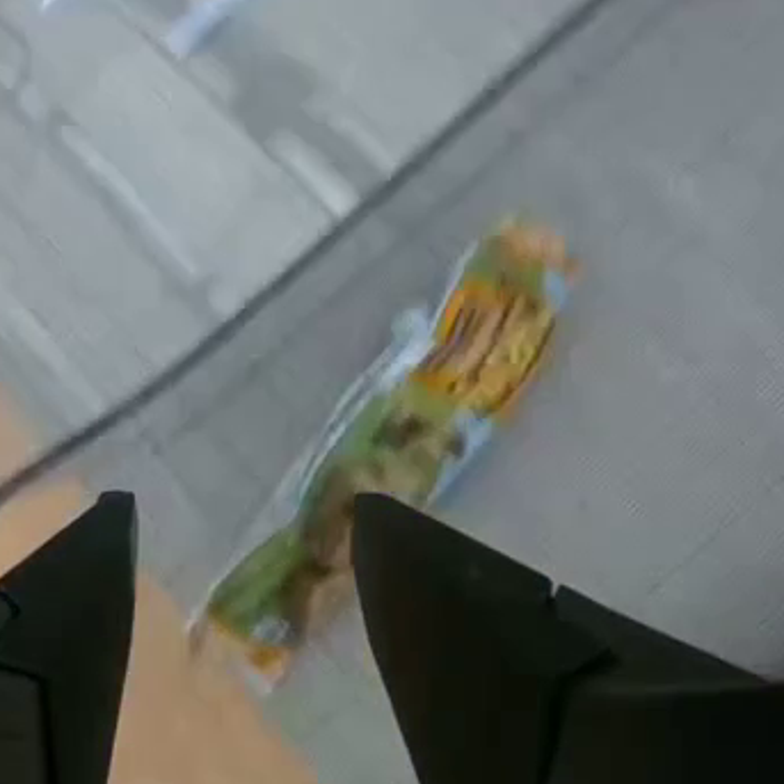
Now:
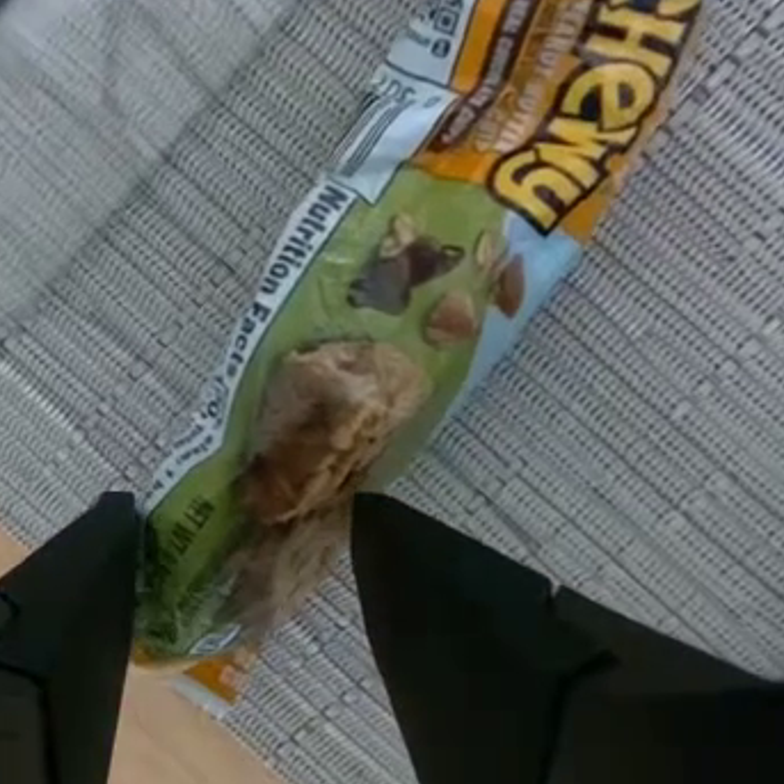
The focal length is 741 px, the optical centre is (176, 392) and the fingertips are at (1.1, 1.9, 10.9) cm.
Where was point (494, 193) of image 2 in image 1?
[454, 394]
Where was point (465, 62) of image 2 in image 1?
[441, 327]
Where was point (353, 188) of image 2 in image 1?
[378, 384]
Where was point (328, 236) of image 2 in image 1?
[363, 407]
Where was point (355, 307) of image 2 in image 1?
[376, 446]
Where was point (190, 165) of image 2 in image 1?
[285, 360]
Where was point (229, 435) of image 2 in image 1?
[300, 512]
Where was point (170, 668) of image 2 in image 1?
[233, 650]
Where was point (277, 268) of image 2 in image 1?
[335, 421]
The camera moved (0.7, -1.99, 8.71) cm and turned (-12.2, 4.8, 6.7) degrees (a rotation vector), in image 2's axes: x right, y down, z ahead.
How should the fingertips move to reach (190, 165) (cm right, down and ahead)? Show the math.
In image 1: (285, 360)
Lens distortion: small
With the camera's turn undone = (285, 360) rotated by (12.2, -4.8, -6.7) degrees = (211, 190)
Shift in y = 190 - 165 = 25 px
Pixels from centre = 190 - 392 = -202 px
Depth = (focal length × move down - pixels from centre × move ahead) / shift = (741 × (-1.99) - (-202) × 8.71) / 25 = (-1474.59 - (-1759.42)) / 25 = 284.83 / 25 = 11.4 cm
Right of the camera = (x - centre x) × depth / focal length = (190 - 176) × 11.4 / 741 = 0.2 cm
Down from the camera = (y - centre y) × depth / focal length = (165 - 392) × 11.4 / 741 = -3.5 cm
Offset = (right, down, depth) - fingertips = (0.2, -3.5, 11.4) - (1.1, 1.9, 10.9) = (-0.9, -5.4, 0.5) cm
Between the fingers? no
